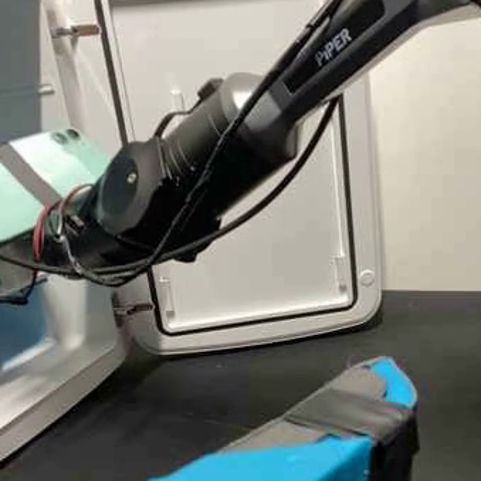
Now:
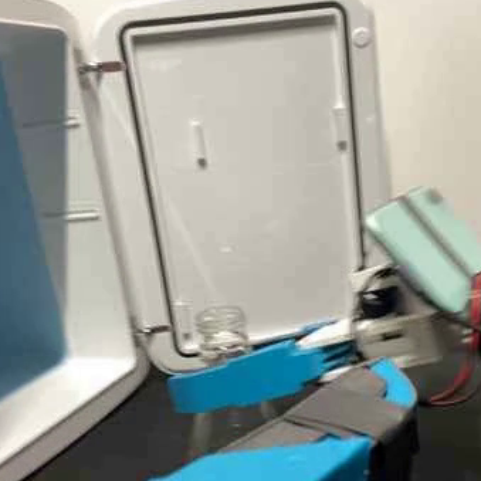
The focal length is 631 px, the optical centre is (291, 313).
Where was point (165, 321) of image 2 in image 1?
[147, 298]
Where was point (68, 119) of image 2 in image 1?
[43, 86]
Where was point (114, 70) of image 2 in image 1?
[90, 33]
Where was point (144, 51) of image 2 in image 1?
[121, 14]
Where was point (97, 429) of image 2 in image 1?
[78, 409]
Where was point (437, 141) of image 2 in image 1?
[425, 113]
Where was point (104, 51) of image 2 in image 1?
[79, 14]
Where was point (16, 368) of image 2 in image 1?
out of view
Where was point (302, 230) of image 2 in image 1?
[288, 204]
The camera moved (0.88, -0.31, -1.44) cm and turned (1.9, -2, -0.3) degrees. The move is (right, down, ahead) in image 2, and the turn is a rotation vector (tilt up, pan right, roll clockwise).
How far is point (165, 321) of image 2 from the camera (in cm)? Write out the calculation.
Same point in image 1: (147, 298)
Lens distortion: small
Without the rotation = (147, 298) rotated by (-1.9, 2, 0.3) degrees = (170, 318)
Parallax in x = 170 − 165 = 5 px, too small to triangulate
Depth by eye ≈ 67.6 cm
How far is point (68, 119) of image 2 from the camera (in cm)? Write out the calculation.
Same point in image 1: (43, 86)
Lens distortion: small
Without the rotation = (43, 86) rotated by (-1.9, 2, 0.3) degrees = (72, 111)
Parallax in y = 111 − 119 = -8 px, too small to triangulate
Depth by eye ≈ 60.2 cm
